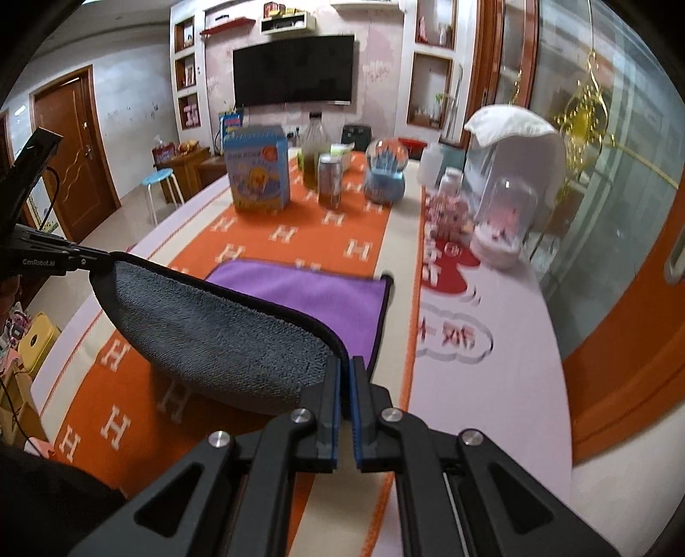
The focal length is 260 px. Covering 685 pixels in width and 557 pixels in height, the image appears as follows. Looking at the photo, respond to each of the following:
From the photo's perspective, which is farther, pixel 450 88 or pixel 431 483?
pixel 450 88

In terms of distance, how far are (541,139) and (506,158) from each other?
95 millimetres

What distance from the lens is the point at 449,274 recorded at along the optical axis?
0.430 meters

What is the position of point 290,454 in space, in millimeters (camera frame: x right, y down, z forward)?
(-14, 43, 60)

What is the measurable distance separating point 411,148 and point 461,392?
1741 mm

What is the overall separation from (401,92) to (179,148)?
2.138m

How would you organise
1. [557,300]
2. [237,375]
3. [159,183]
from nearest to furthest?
1. [237,375]
2. [557,300]
3. [159,183]

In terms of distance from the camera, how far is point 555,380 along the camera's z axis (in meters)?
0.282

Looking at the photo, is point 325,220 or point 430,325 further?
point 325,220

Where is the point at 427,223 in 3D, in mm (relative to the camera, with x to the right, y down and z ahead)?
(185, -158, 544)

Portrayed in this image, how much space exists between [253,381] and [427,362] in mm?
241

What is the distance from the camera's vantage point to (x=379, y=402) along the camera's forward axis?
83mm

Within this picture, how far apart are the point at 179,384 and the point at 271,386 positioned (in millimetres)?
226

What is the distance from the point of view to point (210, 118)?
6.472 ft

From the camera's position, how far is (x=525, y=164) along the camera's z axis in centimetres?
39.6

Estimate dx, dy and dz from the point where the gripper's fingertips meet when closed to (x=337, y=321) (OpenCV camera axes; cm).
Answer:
(-1.0, -0.1, 21.2)

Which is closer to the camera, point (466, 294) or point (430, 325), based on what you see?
point (430, 325)

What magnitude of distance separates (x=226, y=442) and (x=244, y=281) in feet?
1.157

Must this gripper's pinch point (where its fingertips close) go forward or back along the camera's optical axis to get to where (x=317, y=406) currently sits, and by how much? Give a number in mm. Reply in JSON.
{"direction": "back", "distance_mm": 48}

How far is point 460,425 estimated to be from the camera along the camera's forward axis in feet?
0.824

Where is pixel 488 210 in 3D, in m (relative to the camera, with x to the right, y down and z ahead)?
(0.280, -0.164, 0.434)

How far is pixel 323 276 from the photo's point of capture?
1.308 feet

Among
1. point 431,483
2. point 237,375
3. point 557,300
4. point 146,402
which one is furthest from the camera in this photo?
point 557,300

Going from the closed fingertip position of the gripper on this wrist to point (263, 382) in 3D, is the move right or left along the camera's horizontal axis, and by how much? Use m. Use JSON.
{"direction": "left", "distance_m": 0.044}

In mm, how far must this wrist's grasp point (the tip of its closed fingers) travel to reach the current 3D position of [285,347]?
34

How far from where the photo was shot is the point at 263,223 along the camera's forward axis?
520mm

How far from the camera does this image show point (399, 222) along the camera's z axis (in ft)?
1.758
